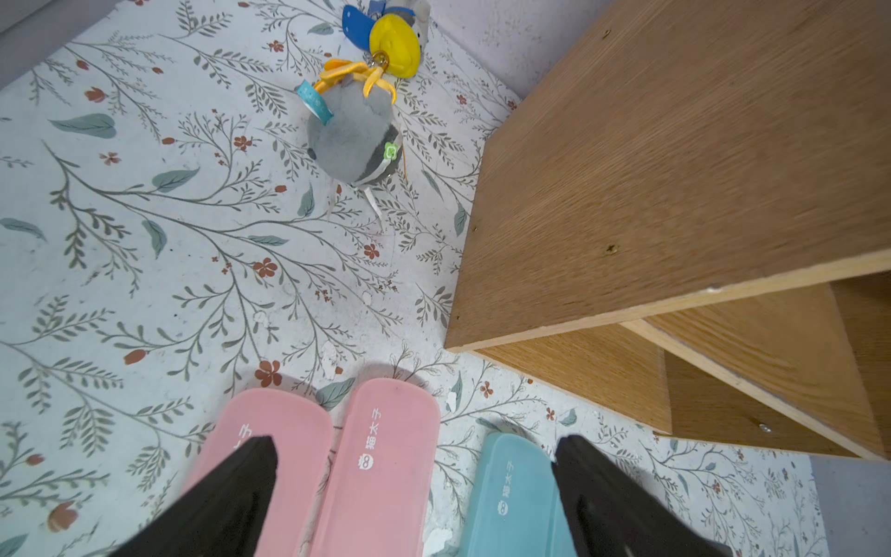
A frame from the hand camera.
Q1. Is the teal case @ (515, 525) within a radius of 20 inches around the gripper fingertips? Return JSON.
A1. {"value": true}

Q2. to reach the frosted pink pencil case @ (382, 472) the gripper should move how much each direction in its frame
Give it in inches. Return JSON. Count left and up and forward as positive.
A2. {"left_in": 1.2, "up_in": -5.0, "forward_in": 3.0}

